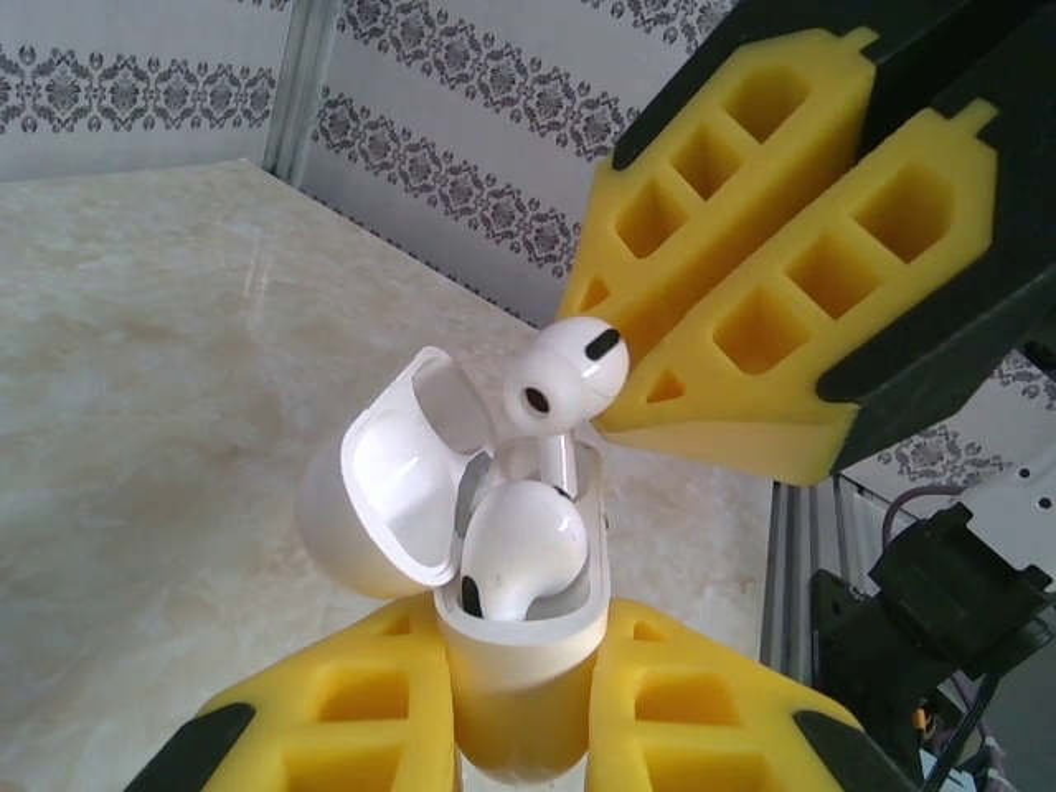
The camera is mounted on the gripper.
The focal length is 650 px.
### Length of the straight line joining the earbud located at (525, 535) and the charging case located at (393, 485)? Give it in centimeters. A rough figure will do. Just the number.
2

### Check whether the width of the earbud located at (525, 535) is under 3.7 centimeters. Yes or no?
Yes

